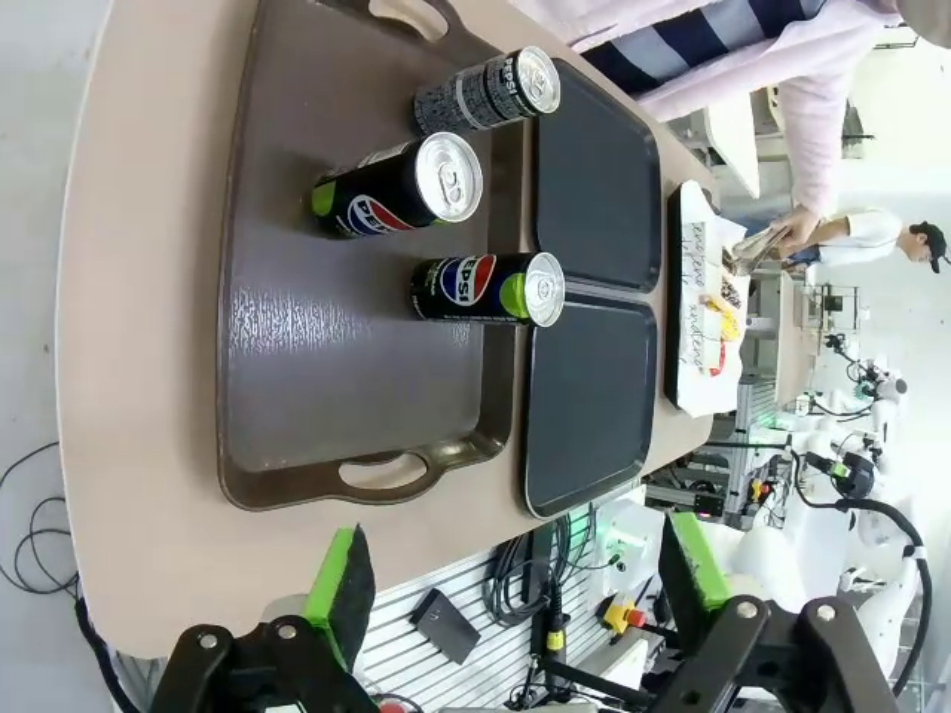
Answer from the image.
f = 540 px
gripper aperture needed for the slim can at (x=516, y=288) in millimeters? Answer in JSON.
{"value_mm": 47}
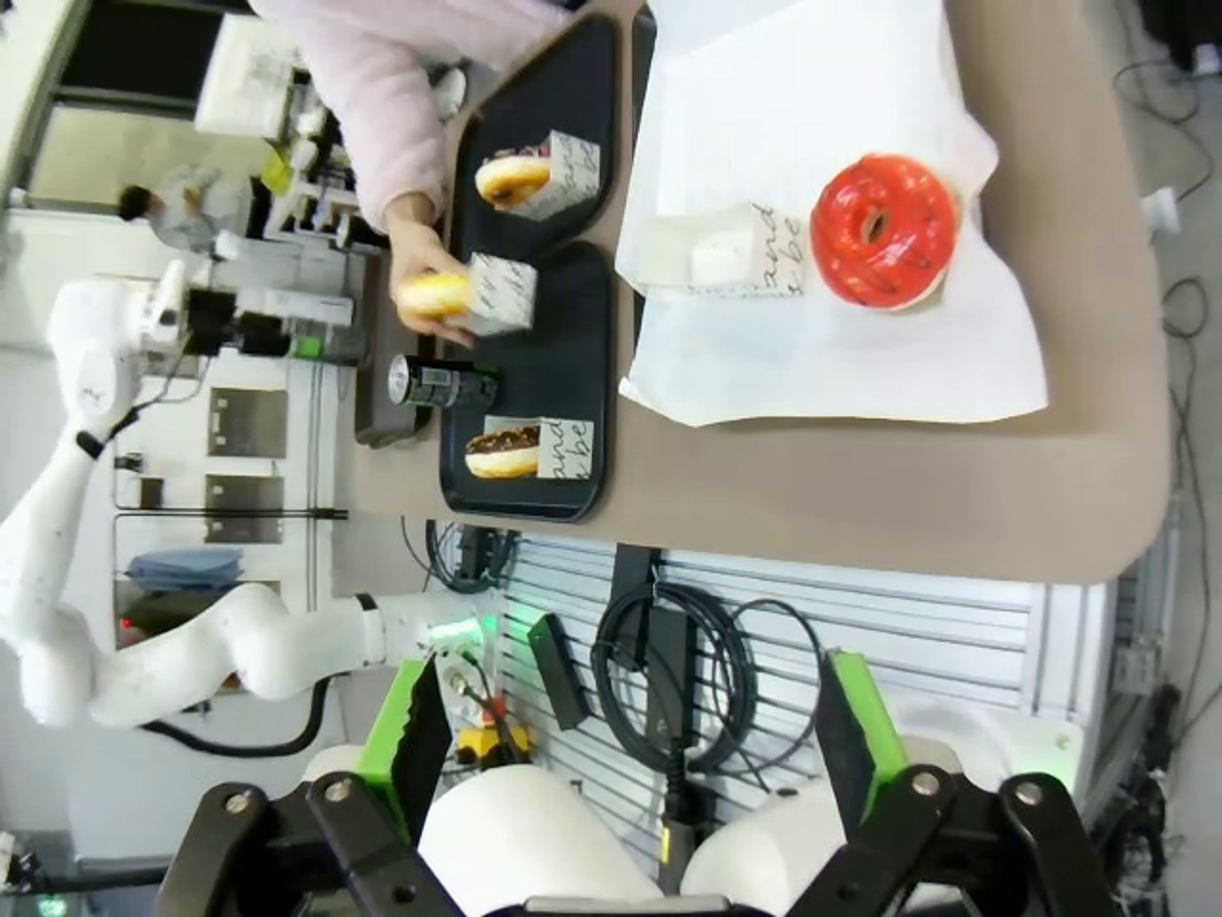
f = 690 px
gripper aperture needed for the black can at (x=417, y=381) in millimeters? Answer in JSON.
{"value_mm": 49}
